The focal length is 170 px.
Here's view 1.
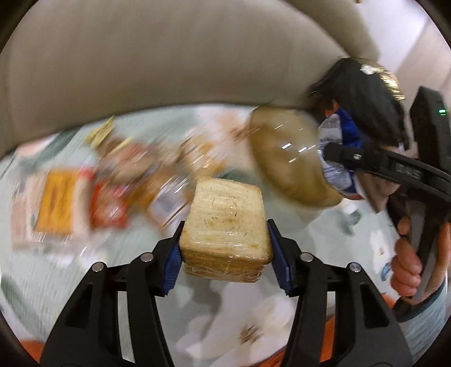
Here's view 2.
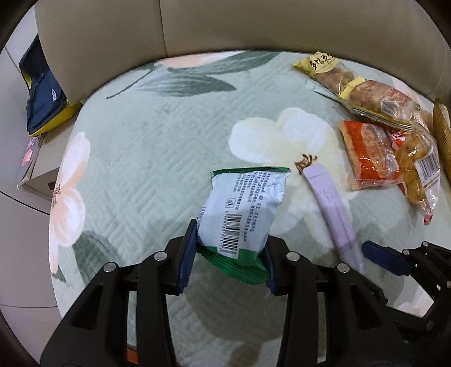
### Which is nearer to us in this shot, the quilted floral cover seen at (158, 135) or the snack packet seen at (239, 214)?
the snack packet

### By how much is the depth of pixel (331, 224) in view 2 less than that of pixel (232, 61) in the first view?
179mm

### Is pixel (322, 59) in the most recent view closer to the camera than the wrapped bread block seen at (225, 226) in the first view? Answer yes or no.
no

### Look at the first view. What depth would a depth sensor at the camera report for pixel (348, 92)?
approx. 395mm

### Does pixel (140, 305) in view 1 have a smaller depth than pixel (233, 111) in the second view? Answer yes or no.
yes

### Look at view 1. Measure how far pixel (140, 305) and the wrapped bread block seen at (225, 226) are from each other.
approx. 71mm

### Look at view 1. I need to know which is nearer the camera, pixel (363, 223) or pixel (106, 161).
pixel (106, 161)

